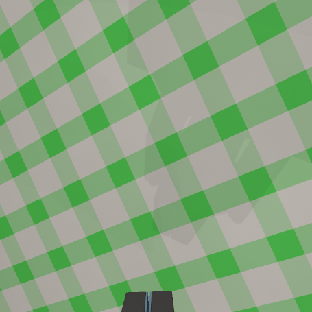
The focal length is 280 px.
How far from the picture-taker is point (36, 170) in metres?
0.165

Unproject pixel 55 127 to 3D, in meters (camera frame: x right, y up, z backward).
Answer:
(-0.055, 0.016, -0.156)

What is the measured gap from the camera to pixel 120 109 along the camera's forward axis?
0.461 ft

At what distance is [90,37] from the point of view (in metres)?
0.141

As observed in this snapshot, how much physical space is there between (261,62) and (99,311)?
159mm

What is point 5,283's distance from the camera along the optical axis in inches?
7.35

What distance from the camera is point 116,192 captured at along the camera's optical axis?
0.148m

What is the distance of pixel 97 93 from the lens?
5.66 inches

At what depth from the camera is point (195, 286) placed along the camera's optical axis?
0.458 ft

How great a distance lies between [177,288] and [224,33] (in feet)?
0.415

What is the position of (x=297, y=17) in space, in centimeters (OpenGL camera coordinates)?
(5.7, 5.6, -10.7)

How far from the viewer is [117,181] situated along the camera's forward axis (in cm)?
14.7

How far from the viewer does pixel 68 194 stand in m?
0.159

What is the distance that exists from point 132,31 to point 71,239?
118 mm

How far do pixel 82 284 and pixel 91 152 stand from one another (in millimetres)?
79

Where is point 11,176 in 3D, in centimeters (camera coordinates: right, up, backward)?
(-8.6, -1.2, -17.2)
